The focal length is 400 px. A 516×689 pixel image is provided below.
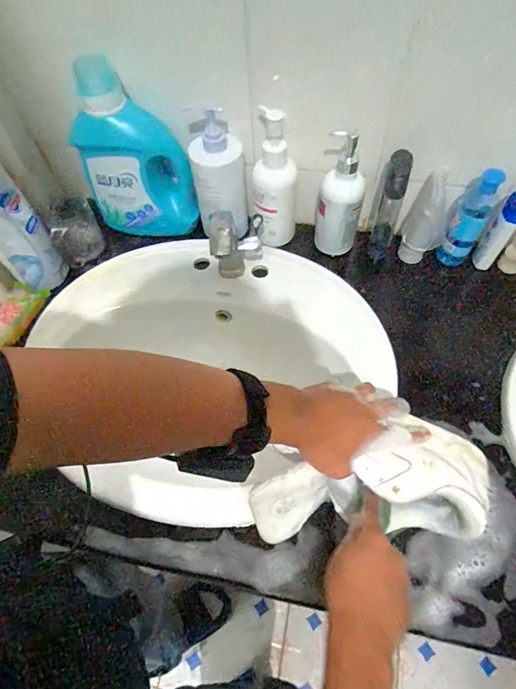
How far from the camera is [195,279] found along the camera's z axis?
665 mm

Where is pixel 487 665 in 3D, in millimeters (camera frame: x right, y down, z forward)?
(574, 802, 993)

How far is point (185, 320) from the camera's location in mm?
657

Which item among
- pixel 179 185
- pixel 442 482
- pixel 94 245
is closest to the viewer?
pixel 442 482

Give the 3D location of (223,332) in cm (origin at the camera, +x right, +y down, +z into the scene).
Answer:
(-5.8, -2.0, 65.6)

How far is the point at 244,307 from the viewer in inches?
25.79

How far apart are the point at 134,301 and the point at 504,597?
630mm

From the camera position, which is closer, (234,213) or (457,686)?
(234,213)

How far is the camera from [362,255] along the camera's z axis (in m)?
0.68

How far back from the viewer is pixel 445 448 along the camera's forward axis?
0.43m

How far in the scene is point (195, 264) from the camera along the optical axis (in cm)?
67.3

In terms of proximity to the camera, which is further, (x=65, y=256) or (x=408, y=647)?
(x=408, y=647)

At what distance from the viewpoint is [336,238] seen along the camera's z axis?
2.137 feet

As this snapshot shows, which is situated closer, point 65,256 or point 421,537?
point 421,537

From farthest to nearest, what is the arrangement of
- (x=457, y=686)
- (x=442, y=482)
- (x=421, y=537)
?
(x=457, y=686) > (x=421, y=537) > (x=442, y=482)

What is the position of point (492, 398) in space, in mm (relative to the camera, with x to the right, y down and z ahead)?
(325, 75, 551)

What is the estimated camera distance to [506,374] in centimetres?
55.5

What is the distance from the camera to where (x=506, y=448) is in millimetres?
519

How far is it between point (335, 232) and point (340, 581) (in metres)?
0.49

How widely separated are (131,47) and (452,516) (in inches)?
29.35

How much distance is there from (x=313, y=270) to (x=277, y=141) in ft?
0.64

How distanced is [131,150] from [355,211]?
34.4 cm

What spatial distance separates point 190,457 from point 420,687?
1.14 m
